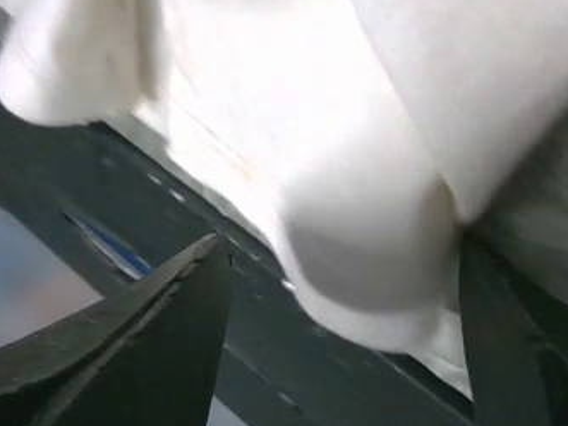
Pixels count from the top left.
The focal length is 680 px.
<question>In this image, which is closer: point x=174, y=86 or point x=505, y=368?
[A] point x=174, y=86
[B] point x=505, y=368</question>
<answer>B</answer>
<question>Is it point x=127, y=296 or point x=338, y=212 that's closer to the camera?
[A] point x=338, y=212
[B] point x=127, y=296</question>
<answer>B</answer>
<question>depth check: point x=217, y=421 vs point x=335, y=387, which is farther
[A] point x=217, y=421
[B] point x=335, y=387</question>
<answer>A</answer>
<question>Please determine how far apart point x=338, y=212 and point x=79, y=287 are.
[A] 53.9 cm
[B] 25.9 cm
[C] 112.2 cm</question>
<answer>B</answer>
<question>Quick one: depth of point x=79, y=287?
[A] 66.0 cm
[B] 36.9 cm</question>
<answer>B</answer>
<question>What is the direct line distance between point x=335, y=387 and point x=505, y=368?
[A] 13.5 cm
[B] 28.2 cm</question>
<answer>A</answer>
